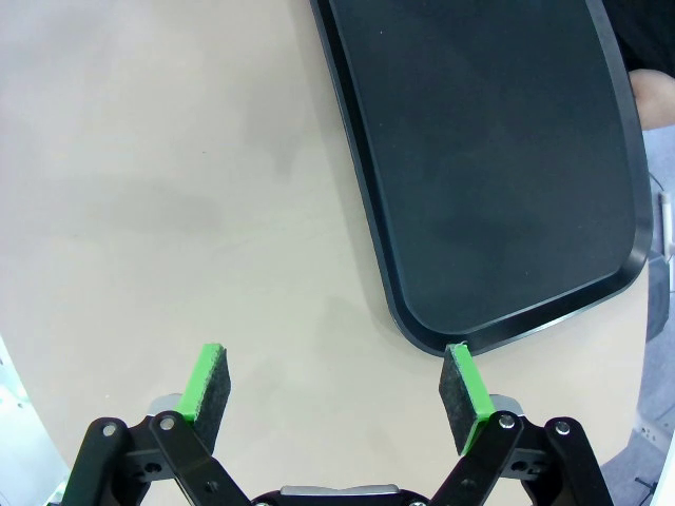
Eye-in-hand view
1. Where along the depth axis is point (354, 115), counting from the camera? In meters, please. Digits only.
0.232
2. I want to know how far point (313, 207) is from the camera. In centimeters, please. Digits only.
24.6
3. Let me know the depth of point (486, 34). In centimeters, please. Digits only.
23.2
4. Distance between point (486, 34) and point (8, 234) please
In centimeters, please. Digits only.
40.2
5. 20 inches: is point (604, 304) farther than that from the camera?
No
